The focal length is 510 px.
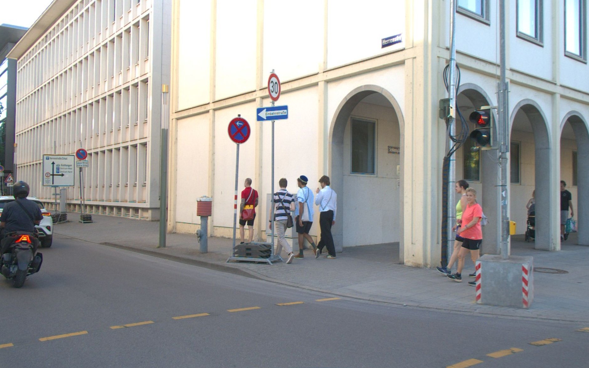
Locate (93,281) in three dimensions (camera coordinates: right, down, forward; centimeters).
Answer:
(-360, 166, 915)

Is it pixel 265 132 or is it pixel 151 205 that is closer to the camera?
pixel 265 132

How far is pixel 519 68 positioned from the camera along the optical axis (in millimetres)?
12621

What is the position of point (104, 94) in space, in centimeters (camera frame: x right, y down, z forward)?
(-1190, -534, 3191)

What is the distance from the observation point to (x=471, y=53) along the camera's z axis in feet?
36.6

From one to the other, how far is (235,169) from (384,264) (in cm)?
690

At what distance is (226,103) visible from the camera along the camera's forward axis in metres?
16.4

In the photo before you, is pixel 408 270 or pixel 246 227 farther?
pixel 246 227

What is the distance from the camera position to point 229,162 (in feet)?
53.8

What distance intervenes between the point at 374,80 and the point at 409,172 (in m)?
2.28

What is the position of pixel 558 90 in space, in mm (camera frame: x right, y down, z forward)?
(7140, -2409, 13743)

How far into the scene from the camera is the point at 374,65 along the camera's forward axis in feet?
37.3

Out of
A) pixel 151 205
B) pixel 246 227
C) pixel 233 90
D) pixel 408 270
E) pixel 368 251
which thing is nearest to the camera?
pixel 408 270

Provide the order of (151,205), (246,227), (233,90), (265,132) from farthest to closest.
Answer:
(151,205)
(233,90)
(265,132)
(246,227)

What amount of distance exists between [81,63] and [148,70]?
12.7 meters

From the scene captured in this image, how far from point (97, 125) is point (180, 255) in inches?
935

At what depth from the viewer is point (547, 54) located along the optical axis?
44.6 feet

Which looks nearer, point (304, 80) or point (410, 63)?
point (410, 63)

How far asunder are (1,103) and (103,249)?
6397 cm

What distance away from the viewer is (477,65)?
11280 mm

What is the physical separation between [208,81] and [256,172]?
434cm

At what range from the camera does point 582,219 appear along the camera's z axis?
15.4m

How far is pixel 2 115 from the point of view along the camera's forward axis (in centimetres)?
6891
